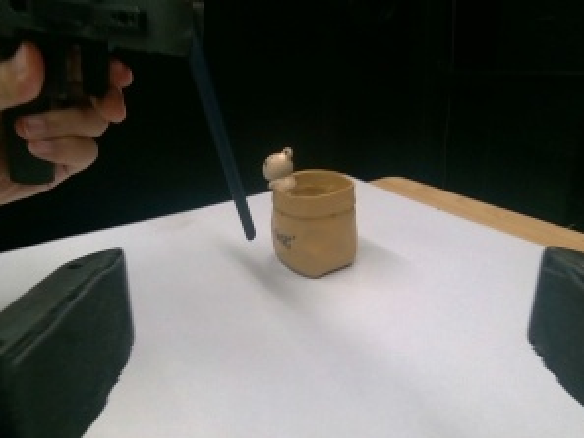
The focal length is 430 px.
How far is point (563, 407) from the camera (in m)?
0.231
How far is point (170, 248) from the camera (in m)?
0.460
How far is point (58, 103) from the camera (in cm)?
24.2
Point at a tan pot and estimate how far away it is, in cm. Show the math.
Pixel: (313, 220)
Edge pixels: (272, 222), (354, 222)
Size in the image = 354 − 272 = 82 px
Real size ≈ 7.3 cm
Depth = focal length × real size ÷ size in the image = 430 × 7.3 ÷ 82 = 38.3 cm
